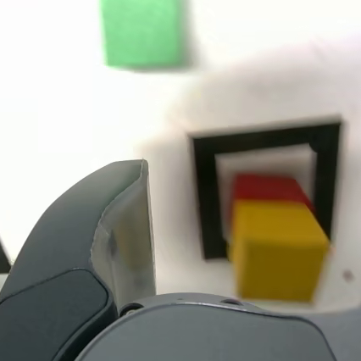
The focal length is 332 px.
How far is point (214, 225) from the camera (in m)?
0.252
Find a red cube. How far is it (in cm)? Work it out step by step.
Pixel: (268, 189)
Edges: (234, 186), (306, 195)
Apparent size = √((306 − 234)² + (195 − 186)²) = 73 px
True size ≈ 4.4 cm
Distance = focal length × true size / apparent size = 332 × 4.4 / 73 = 20.0 cm
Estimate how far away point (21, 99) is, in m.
0.225
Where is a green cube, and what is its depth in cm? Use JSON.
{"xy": [141, 26], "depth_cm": 16.0}
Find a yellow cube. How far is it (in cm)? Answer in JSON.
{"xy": [276, 250], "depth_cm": 16.5}
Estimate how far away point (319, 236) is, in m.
0.165
